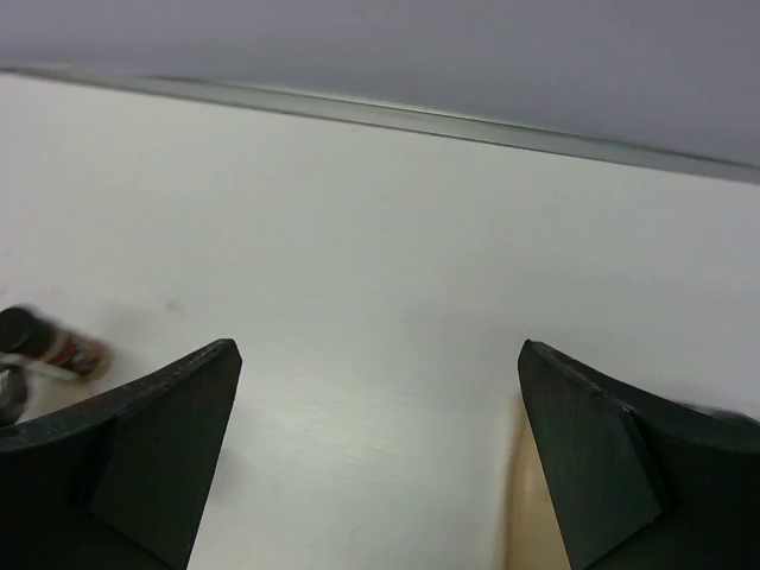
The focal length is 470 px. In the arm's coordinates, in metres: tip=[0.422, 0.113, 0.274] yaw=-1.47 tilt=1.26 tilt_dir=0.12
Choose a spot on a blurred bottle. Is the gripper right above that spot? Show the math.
Blurred bottle: pixel (48, 340)
Where the gripper would land: (401, 434)
Offset right in the image ~ -0.297 m
Offset up in the image ~ 0.071 m
Image right, in the arm's axes = (cos(yaw), sin(yaw)) = (cos(-1.47), sin(-1.47)) = (0.101, -0.995)
Image up, in the arm's axes = (-sin(yaw), cos(yaw)) = (0.995, 0.101)
Move = offset right * image right + offset up * image up = -0.297 * (0.101, -0.995) + 0.071 * (0.995, 0.101) = (0.041, 0.303) m
Goal = tip + move = (0.422, 0.113) + (0.041, 0.303) = (0.463, 0.416) m
Length of the move = sqrt(0.041**2 + 0.303**2) = 0.306 m
Lined up (within 0.02 m)? 0.306 >= 0.02, so no
